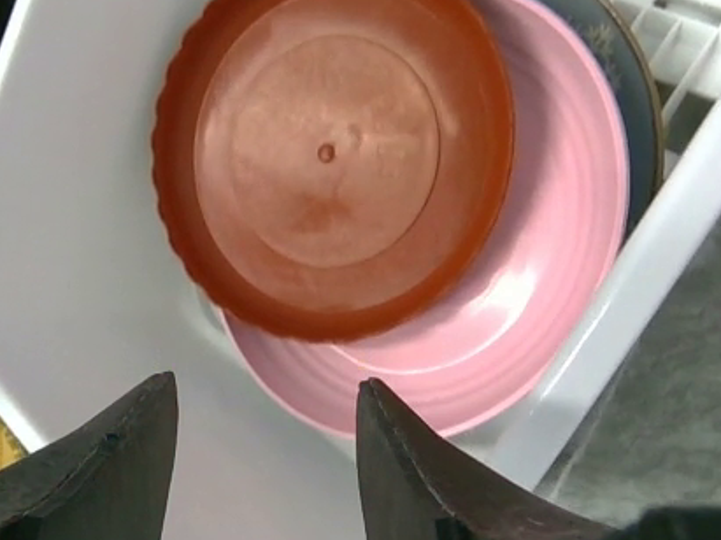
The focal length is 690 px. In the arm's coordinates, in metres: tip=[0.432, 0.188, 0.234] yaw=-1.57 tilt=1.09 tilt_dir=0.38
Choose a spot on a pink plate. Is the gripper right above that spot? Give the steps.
Pink plate: pixel (462, 362)
Spot straight below the gripper: (499, 383)
Offset right in the picture ≈ -0.019 m
Offset up in the picture ≈ 0.008 m
Picture right, in the arm's axes = (cos(yaw), sin(yaw)) = (cos(-1.57), sin(-1.57)) = (0.001, -1.000)
Picture up, in the arm's axes = (-sin(yaw), cos(yaw)) = (1.000, 0.001)
Move = offset right × picture right + offset up × picture up = -0.019 × (0.001, -1.000) + 0.008 × (1.000, 0.001) = (0.008, 0.019) m
New position = tip + move = (0.432, 0.188) + (0.008, 0.019) = (0.440, 0.207) m
Distance to move = √(0.008² + 0.019²) = 0.021 m
Lined up (within 0.02 m)? 0.021 ≥ 0.02, so no
